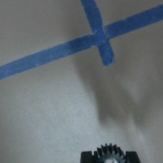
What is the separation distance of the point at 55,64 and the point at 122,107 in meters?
0.061

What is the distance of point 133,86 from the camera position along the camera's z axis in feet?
0.568

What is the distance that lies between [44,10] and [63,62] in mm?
40

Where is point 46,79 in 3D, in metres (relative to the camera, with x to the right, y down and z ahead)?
(-0.027, -0.002, 0.181)

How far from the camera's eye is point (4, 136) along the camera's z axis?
19.9cm

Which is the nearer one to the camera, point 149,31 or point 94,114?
point 149,31

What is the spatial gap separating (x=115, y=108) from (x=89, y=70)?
0.119ft

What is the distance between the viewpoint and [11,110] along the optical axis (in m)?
0.192

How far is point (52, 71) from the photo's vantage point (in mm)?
179

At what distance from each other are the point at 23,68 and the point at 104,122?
7.6 cm

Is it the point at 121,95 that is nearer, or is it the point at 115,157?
the point at 115,157

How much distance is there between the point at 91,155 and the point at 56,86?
0.060 meters

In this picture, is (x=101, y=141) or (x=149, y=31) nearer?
(x=149, y=31)

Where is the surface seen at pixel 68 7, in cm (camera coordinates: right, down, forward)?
(-0.9, -5.2, 16.5)

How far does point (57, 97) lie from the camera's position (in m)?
0.183

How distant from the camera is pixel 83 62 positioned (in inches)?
6.83

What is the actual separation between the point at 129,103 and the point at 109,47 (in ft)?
0.152

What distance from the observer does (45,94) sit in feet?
0.604

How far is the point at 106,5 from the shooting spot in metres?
0.161

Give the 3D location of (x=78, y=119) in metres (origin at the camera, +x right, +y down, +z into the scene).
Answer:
(-0.003, 0.031, 0.186)

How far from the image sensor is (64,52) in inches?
6.82
